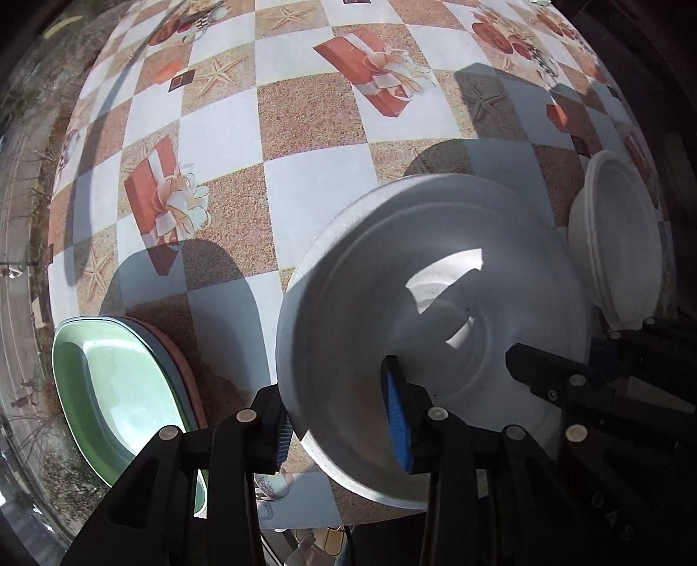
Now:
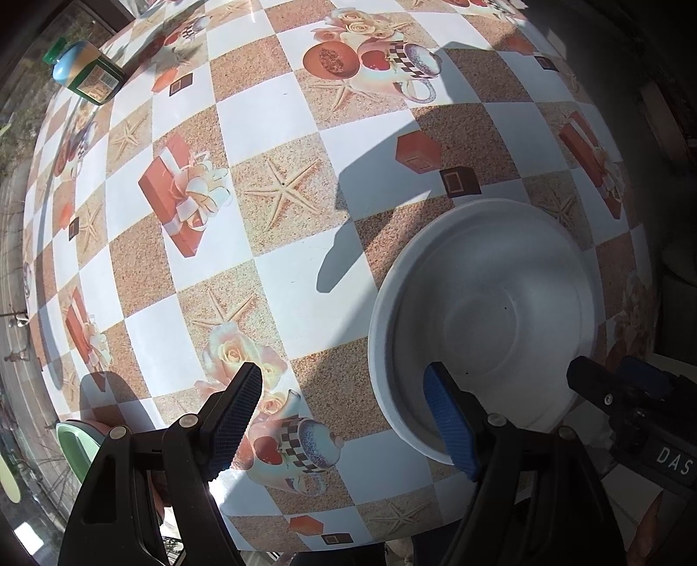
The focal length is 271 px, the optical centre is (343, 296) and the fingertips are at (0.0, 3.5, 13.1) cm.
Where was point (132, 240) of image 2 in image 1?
[302, 87]
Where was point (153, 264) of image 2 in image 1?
[336, 111]
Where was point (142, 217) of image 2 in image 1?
[321, 72]
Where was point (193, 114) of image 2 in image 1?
[381, 22]
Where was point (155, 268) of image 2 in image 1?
[339, 115]
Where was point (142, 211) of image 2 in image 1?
[321, 69]
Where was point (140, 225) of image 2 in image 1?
[317, 78]
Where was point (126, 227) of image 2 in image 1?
[293, 76]
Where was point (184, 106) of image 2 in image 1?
[365, 14]
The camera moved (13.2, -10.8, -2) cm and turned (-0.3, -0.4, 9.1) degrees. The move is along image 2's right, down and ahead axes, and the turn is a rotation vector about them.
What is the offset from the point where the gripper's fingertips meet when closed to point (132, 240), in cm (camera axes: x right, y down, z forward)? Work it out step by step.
Same point in image 1: (302, 87)
Lens distortion: too large to triangulate
Estimated depth ≈ 18.5 cm
Right of the camera ≈ -19.1 cm
Down from the camera ≈ -5.1 cm
From the fingertips = (right, down, depth) - fingertips = (-19.1, -5.1, 18.5) - (0.0, 3.5, 13.1) = (-19.1, -8.6, 5.4) cm
Between the fingers? no
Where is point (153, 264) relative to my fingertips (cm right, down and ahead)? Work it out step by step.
Same point in image 1: (336, 111)
Lens distortion: too large to triangulate
Estimated depth ≈ 18.6 cm
Right of the camera ≈ -16.0 cm
Down from the camera ≈ -2.7 cm
From the fingertips = (right, down, depth) - fingertips = (-16.0, -2.7, 18.6) - (0.0, 3.5, 13.1) = (-16.0, -6.2, 5.5) cm
Between the fingers? no
